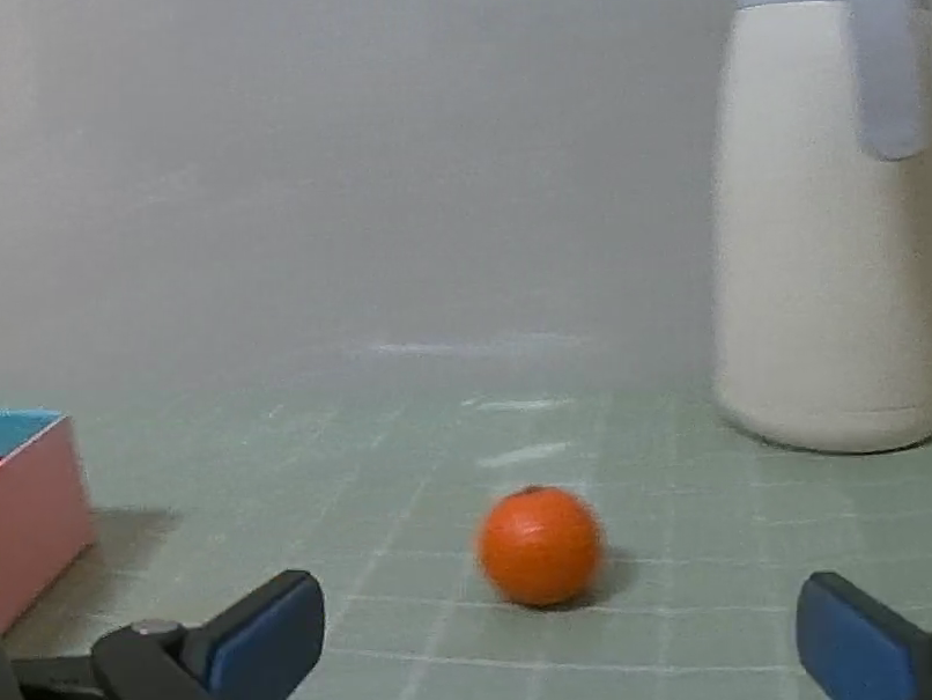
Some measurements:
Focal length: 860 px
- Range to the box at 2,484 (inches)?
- approximately 10.1 inches
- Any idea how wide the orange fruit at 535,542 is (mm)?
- approximately 41 millimeters
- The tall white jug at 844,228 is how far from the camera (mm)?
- approximately 351 millimeters
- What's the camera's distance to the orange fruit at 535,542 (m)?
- approximately 0.267 meters
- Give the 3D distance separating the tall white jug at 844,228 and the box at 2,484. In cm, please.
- approximately 34.9 centimeters
